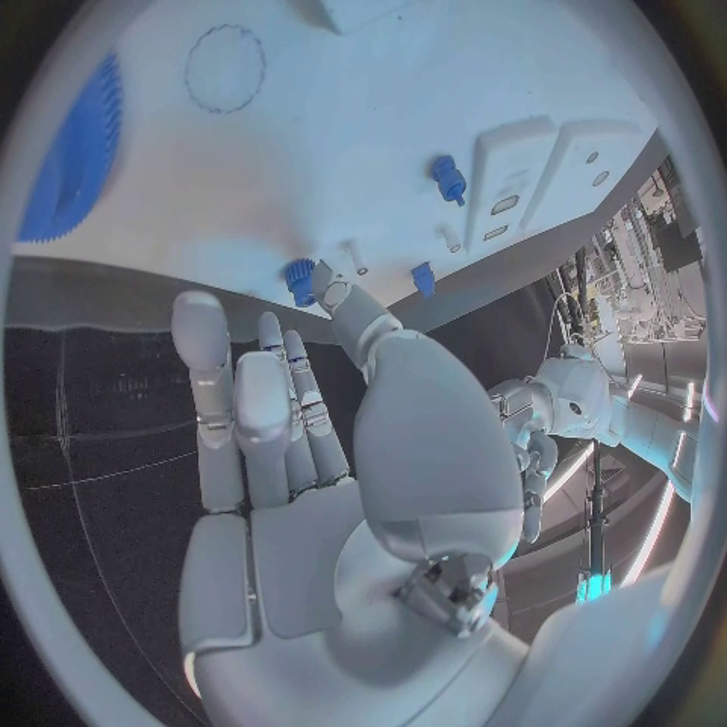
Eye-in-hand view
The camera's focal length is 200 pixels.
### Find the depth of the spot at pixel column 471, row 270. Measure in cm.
Roughly 24.5 cm

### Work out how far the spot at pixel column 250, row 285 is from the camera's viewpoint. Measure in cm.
Roughly 12.7 cm

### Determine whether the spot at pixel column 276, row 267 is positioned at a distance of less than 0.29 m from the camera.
Yep

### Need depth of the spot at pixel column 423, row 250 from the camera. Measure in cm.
Roughly 16.6 cm

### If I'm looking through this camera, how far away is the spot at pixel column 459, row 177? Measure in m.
Roughly 0.080 m

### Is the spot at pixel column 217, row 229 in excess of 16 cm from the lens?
Nope

